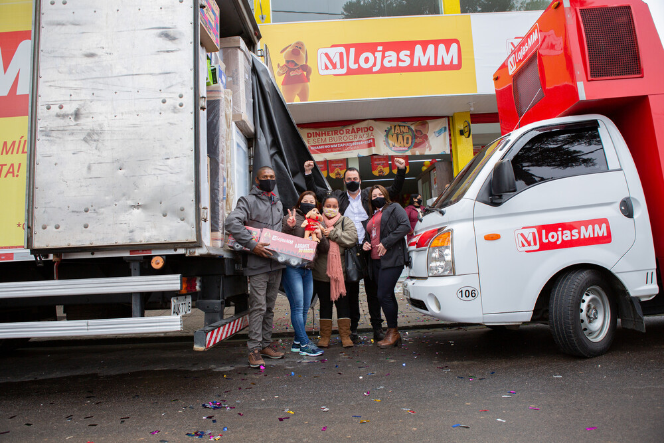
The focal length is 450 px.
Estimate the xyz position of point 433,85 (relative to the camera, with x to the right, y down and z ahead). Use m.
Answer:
(2.29, -3.06, 10.02)

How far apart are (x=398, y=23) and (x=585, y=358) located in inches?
334

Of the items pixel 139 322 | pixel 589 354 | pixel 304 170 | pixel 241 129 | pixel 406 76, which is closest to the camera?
pixel 139 322

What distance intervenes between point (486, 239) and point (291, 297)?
2.18 metres

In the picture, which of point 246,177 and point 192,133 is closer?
point 192,133

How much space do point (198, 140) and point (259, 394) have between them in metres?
2.12

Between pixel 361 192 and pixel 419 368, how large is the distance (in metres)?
2.43

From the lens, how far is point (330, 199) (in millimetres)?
5348

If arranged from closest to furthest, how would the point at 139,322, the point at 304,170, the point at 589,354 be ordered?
1. the point at 139,322
2. the point at 589,354
3. the point at 304,170

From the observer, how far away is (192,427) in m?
3.04

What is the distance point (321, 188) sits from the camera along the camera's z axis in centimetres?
598

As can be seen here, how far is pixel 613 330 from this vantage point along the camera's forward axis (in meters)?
4.25

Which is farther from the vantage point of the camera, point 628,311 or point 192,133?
point 628,311

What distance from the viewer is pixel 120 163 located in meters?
3.45

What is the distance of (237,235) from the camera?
4164mm

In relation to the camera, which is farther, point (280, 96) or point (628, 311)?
point (280, 96)

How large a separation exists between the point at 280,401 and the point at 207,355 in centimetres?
217

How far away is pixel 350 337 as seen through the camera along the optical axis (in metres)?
5.59

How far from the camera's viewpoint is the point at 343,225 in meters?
5.29

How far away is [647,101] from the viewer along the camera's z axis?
4.33m

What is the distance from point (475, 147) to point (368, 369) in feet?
28.5

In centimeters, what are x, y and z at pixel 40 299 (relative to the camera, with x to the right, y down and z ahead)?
(-236, 63, 361)

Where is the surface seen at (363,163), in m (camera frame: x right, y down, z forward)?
(0.80, -1.48, 11.30)
